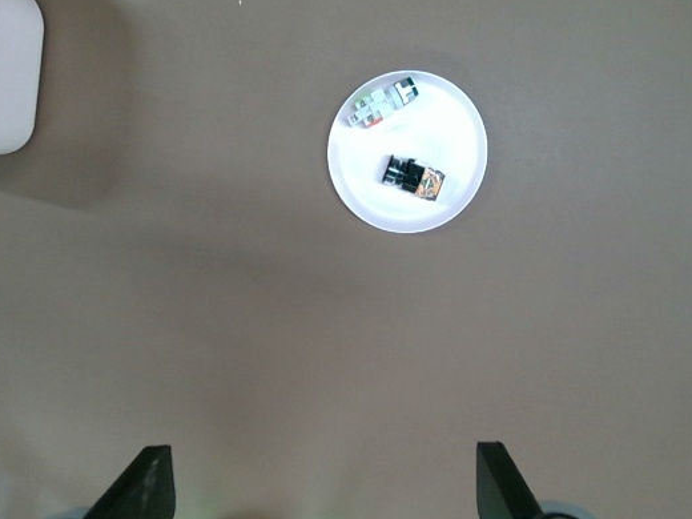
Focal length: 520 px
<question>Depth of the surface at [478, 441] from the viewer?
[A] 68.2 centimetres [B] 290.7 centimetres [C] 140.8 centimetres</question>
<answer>A</answer>
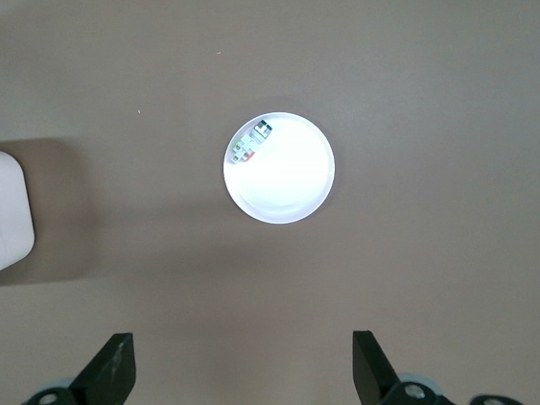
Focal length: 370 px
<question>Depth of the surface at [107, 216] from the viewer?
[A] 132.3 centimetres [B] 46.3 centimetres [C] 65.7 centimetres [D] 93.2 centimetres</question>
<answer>C</answer>
